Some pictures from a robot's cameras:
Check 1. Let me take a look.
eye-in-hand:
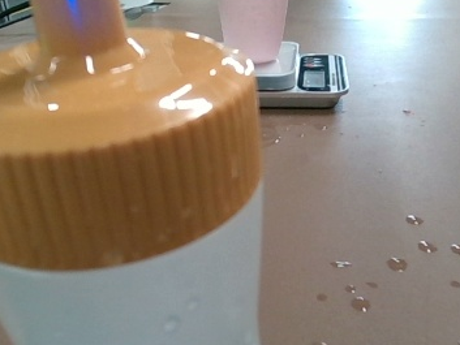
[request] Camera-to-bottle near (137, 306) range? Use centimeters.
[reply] 7
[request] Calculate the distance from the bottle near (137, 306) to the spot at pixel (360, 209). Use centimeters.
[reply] 29
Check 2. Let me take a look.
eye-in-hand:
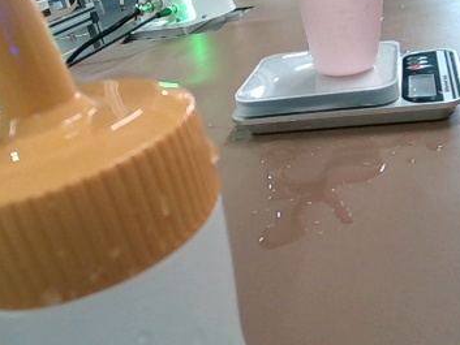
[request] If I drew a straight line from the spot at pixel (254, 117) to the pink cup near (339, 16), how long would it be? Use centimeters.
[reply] 11
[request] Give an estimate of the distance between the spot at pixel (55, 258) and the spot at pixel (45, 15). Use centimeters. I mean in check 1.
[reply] 3
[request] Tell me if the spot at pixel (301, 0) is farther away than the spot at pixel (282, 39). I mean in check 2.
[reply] Nope
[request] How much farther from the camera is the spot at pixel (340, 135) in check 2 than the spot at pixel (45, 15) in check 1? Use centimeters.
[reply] 37
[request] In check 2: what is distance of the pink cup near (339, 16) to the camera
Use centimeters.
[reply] 42
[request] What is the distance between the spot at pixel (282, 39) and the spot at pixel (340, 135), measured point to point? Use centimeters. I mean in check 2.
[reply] 39
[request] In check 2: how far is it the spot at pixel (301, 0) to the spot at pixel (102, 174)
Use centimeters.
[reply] 40
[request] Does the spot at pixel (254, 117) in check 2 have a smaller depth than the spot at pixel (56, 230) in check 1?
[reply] Nope
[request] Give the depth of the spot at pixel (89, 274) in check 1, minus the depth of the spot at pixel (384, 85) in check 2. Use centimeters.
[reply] -36
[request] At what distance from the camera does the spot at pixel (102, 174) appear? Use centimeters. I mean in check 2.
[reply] 7
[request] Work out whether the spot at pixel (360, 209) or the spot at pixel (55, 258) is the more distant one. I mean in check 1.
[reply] spot at pixel (360, 209)
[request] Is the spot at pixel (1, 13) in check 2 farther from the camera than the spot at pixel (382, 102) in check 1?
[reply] Nope
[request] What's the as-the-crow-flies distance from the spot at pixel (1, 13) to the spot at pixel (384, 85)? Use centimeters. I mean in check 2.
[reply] 39
